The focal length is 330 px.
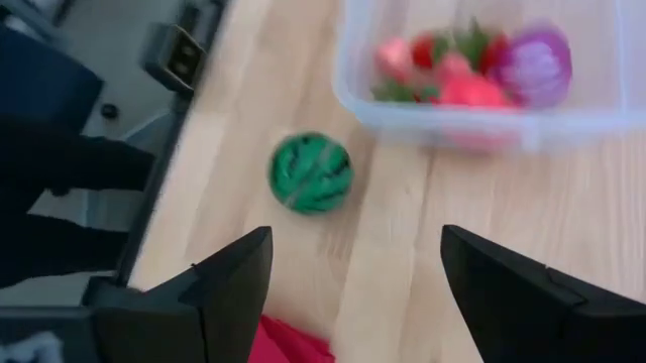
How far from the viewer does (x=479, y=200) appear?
0.24m

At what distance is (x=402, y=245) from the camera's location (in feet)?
0.80

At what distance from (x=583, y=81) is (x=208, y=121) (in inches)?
12.46

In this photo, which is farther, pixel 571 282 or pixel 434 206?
pixel 434 206

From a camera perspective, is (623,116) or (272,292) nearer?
(623,116)

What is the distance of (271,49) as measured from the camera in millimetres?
318

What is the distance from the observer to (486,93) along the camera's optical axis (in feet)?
0.69

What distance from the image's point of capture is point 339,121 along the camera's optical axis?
0.926 ft

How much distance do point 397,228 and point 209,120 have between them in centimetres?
20.0

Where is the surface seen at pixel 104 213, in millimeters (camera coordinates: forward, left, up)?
(1205, 815, -113)

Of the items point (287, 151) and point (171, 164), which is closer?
point (287, 151)

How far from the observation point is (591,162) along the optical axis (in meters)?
0.23

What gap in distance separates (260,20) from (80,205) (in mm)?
1293

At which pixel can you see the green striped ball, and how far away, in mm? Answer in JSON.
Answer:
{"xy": [310, 173], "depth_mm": 213}

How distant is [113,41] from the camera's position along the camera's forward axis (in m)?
1.51

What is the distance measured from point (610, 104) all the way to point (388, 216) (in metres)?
0.18

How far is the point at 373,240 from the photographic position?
25.0 centimetres

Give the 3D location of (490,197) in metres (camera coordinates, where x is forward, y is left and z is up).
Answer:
(0.241, -0.123, -0.011)
